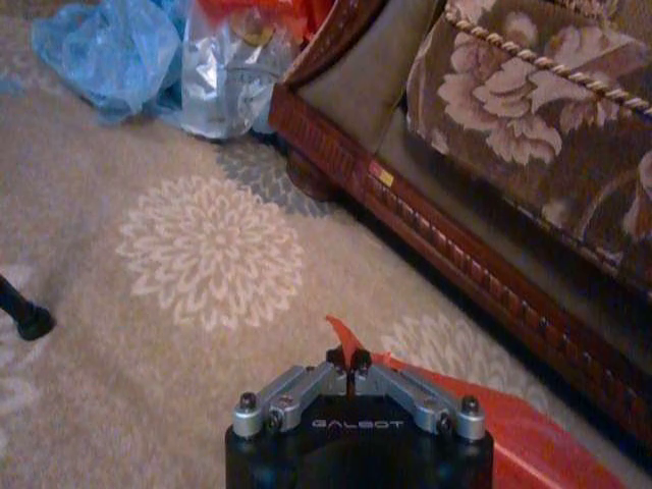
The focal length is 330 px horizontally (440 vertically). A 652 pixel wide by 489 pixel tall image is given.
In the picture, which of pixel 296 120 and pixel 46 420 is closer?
pixel 46 420

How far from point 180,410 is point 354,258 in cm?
43.3

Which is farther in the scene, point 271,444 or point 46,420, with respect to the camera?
point 46,420

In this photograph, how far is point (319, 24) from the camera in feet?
2.546

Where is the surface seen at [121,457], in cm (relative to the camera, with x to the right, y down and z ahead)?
(-23.3, 17.5, 36.6)

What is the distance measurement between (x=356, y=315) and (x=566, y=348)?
0.395m

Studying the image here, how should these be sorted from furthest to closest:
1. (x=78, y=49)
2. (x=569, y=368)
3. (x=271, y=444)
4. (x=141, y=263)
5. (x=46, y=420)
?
(x=78, y=49)
(x=569, y=368)
(x=141, y=263)
(x=46, y=420)
(x=271, y=444)

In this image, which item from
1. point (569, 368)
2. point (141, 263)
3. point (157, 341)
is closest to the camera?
point (157, 341)

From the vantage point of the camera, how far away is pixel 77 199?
0.558 m

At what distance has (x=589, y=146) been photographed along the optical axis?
46.4 cm

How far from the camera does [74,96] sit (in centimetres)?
72.3

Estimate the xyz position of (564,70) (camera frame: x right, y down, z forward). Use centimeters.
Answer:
(32.8, -18.7, 46.3)

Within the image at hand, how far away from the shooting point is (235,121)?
800mm

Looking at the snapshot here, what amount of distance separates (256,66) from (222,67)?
3.21 inches

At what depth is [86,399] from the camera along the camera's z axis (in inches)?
15.17

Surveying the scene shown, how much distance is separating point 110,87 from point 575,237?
89.0 centimetres

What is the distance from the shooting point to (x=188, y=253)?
58.1 cm

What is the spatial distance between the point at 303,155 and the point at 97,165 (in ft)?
1.361

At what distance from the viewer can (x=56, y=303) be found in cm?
43.9

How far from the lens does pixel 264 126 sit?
33.14 inches

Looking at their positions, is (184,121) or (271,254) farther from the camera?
(184,121)

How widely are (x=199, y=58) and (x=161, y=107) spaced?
0.439 ft

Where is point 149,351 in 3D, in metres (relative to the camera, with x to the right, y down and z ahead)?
(-0.248, 0.106, 0.449)
